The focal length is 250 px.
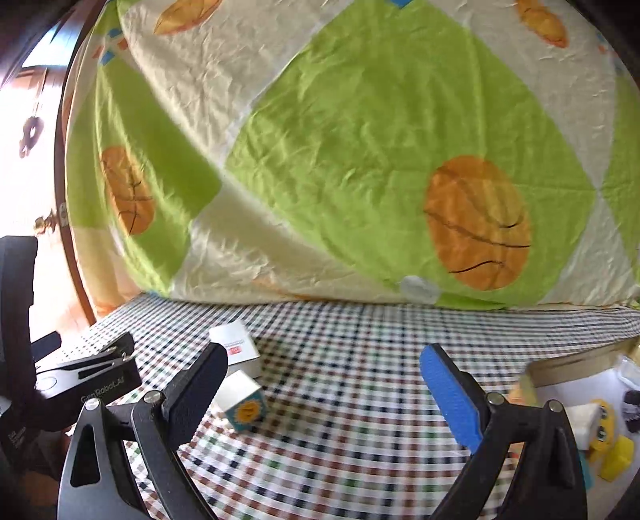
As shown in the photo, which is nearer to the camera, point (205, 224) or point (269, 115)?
point (269, 115)

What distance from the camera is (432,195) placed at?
0.23 meters

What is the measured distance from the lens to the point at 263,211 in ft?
0.97

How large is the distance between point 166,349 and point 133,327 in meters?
0.10

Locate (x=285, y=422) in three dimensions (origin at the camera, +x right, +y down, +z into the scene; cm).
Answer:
(-3.0, 11.9, 17.2)

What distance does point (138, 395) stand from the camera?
0.579 ft

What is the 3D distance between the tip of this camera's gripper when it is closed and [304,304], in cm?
22.2

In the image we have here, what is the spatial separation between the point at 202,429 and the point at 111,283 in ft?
1.50

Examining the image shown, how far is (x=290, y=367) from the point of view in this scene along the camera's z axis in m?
0.24

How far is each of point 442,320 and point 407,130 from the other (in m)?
0.23

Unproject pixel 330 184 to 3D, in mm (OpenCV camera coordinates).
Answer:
(8, -97, 252)

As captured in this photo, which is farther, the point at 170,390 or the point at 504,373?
the point at 504,373

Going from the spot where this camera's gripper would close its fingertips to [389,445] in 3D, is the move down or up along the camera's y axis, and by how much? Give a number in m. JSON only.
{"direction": "down", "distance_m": 0.090}

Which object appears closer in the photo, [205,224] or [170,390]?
[170,390]

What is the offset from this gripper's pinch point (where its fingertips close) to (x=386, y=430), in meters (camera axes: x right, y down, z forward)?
(0.049, 0.085, 0.031)

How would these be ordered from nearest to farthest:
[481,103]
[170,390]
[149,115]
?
[170,390]
[481,103]
[149,115]

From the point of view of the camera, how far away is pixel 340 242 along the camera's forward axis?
0.29 meters

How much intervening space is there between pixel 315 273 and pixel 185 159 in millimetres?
246

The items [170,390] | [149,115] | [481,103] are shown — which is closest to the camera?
[170,390]

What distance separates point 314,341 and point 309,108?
260 mm

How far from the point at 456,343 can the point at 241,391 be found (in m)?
0.23

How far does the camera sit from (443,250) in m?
0.25

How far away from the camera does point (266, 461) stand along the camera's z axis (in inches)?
5.37

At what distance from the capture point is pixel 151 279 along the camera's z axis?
34.1cm

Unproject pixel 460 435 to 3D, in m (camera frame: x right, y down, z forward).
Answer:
(0.048, 0.056, 0.063)

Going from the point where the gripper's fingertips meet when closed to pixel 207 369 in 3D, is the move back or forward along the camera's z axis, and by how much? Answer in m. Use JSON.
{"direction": "back", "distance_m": 0.042}

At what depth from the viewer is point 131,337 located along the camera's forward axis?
0.15m
